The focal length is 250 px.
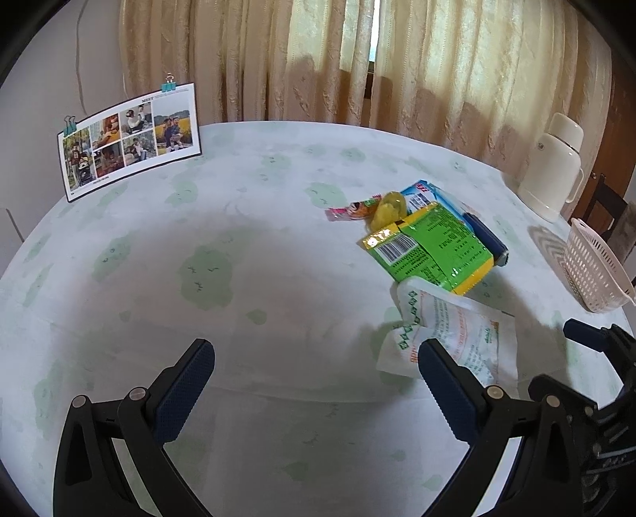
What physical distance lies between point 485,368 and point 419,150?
0.433m

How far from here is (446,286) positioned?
173 millimetres

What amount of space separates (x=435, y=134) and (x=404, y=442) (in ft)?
3.384

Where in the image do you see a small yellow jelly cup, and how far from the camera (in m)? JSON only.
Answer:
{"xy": [386, 206], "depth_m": 0.218}

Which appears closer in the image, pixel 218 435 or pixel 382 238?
pixel 218 435

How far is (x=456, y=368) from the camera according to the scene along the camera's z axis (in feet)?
0.255

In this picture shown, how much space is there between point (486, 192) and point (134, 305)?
1.778 feet

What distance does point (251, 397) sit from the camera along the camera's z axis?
0.124 metres

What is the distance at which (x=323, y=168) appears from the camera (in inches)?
13.21

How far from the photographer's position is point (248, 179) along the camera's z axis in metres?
0.300

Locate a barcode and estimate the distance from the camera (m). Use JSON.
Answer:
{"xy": [397, 248], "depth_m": 0.198}

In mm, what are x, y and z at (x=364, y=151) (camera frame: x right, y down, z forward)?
(87, -218, 406)

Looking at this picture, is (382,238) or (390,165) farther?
(390,165)

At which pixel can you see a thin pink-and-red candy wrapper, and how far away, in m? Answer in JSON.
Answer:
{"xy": [349, 210], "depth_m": 0.240}

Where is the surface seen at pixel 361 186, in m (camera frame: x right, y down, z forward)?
(0.059, -0.110, 0.305)

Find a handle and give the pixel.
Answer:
(580, 182)

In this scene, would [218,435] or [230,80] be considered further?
[230,80]

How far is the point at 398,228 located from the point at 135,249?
256mm

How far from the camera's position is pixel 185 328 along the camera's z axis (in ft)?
0.487

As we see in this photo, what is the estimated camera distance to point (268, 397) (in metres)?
0.125

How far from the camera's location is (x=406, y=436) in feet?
0.365
